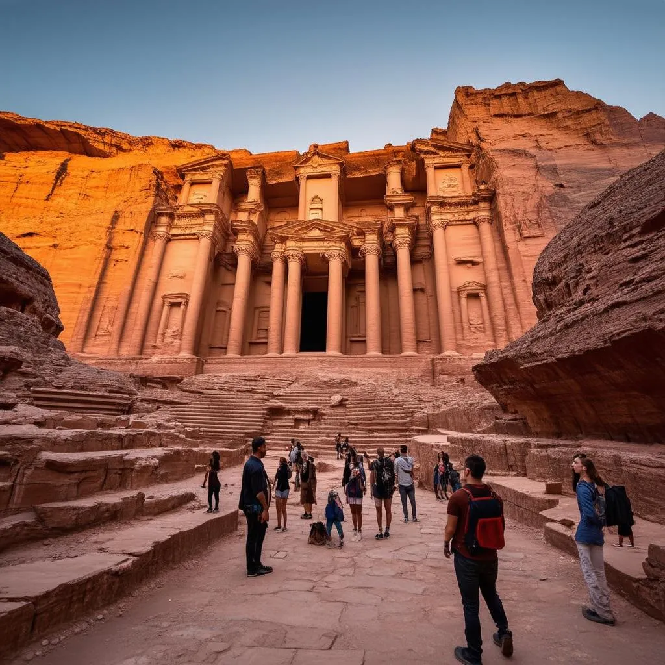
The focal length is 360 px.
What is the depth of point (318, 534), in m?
4.957
